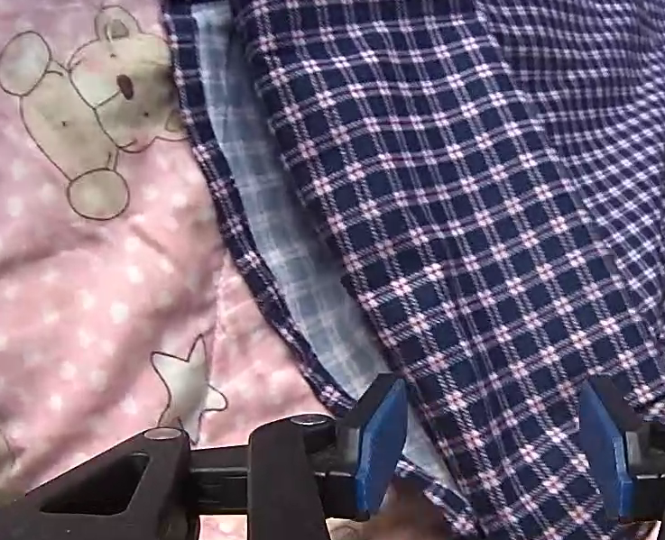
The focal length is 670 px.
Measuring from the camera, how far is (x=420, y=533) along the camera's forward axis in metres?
0.248

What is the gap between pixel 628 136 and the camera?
14.00 inches

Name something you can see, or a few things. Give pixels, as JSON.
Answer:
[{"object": "quilt", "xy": [1, 232]}, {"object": "shirt", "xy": [487, 51]}]

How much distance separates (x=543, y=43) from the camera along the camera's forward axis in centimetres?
33.2

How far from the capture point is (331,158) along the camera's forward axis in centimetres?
23.7

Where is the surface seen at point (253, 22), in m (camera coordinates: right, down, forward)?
(-0.032, -0.089, 0.237)

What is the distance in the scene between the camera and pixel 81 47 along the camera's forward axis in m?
0.224

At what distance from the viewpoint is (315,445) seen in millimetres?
100

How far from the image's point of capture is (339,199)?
0.237m

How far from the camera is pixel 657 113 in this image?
14.67 inches
